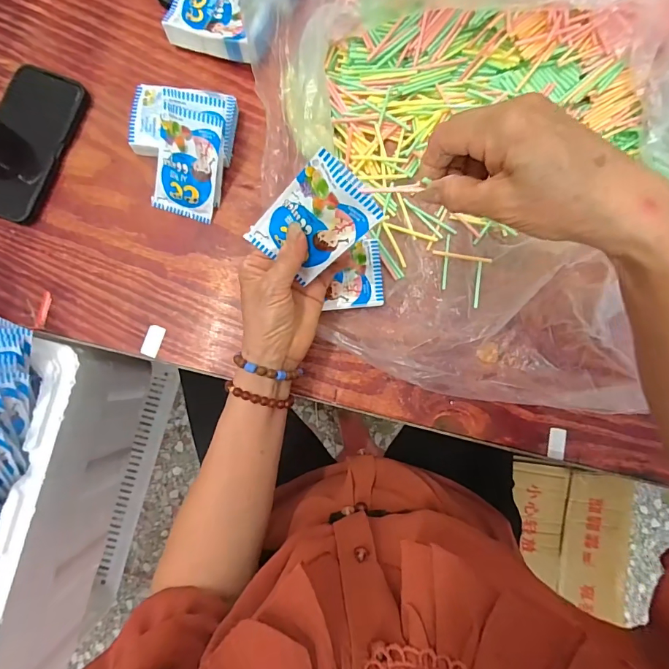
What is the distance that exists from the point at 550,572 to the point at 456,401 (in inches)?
22.27

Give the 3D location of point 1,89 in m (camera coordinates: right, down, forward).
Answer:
(-0.368, -0.270, 0.448)

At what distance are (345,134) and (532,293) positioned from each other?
262 millimetres

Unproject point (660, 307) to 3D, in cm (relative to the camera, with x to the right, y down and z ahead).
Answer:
(18.0, -1.5, 22.5)

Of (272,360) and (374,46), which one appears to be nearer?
(272,360)

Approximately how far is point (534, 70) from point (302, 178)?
0.986 feet

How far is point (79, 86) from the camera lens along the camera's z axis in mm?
438

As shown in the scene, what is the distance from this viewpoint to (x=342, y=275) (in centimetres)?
41.4

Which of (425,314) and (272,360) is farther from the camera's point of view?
(425,314)

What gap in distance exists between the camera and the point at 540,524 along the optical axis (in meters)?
0.770

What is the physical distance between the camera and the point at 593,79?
1.340ft

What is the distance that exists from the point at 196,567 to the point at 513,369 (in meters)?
0.352

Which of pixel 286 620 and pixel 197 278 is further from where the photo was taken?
pixel 197 278

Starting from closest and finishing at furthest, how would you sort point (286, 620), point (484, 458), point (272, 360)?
point (286, 620) → point (272, 360) → point (484, 458)

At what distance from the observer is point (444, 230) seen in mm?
447

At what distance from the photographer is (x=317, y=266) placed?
0.344m

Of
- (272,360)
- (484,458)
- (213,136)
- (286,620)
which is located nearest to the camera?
(286,620)

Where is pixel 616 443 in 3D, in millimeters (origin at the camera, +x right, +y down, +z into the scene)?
(294, 114, 423)

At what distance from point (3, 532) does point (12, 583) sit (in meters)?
0.051

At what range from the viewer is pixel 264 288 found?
1.076ft

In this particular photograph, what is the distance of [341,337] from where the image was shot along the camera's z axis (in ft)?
1.351

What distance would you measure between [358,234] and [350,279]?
0.113 meters

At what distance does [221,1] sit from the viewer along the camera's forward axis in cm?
45.0
